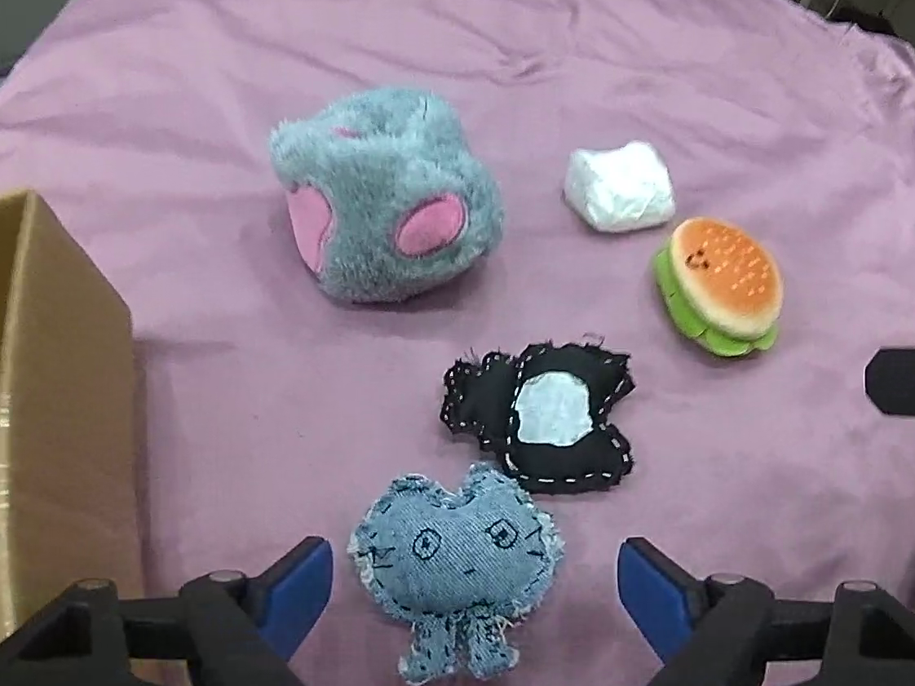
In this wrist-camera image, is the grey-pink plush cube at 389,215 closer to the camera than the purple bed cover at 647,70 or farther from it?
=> closer
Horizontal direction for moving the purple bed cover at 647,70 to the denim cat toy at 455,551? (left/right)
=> left
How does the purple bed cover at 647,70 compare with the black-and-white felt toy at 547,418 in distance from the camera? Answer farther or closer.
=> farther
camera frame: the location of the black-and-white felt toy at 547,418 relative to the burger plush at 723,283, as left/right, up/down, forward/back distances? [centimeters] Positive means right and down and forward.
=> [-7.2, 5.2, -1.4]
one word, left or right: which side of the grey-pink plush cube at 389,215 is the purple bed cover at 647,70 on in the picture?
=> right
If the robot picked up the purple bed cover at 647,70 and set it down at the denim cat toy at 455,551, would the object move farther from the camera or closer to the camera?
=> closer
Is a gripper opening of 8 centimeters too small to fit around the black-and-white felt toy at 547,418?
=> No
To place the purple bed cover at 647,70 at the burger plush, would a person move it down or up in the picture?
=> down
